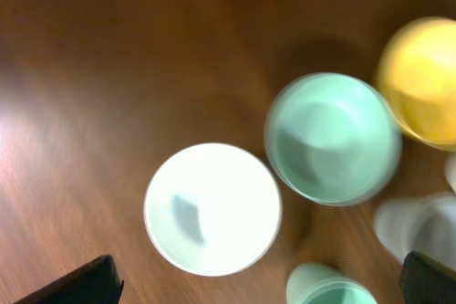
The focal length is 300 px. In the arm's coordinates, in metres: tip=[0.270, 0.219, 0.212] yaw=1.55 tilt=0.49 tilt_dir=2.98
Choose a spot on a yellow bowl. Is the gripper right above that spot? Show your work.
Yellow bowl: at (443, 71)
Where the gripper would land: (247, 203)
Gap right in the picture: about 0.216 m
Gap up in the picture: about 0.147 m
Picture right, in the arm's axes = (cos(yaw), sin(yaw)) = (cos(1.55), sin(1.55)) = (0.021, 1.000)
Picture up, in the arm's axes = (-sin(yaw), cos(yaw)) = (-1.000, 0.021)
Move = gap right * picture right + gap up * picture up = 0.216 * (0.021, 1.000) + 0.147 * (-1.000, 0.021) = (-0.142, 0.219) m
Target = tip + move = (0.270, 0.219) + (-0.142, 0.219) = (0.128, 0.438) m
Length of the move = sqrt((-0.142)^2 + 0.219^2) = 0.261 m
Lined up (within 0.02 m)? 0.261 >= 0.02, so no
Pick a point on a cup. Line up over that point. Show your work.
Cup: at (330, 302)
Where the gripper would land: (247, 203)
Gap right in the picture: about 0.072 m
Gap up in the picture: about -0.081 m
Picture right, in the arm's axes = (cos(yaw), sin(yaw)) = (cos(1.55), sin(1.55)) = (0.021, 1.000)
Picture up, in the arm's axes = (-sin(yaw), cos(yaw)) = (-1.000, 0.021)
Move = gap right * picture right + gap up * picture up = 0.072 * (0.021, 1.000) + (-0.081) * (-1.000, 0.021) = (0.083, 0.070) m
Target = tip + move = (0.270, 0.219) + (0.083, 0.070) = (0.353, 0.289) m
Length of the move = sqrt(0.083^2 + 0.070^2) = 0.109 m
Lined up before moving (within 0.02 m)? 0.109 >= 0.02, so no
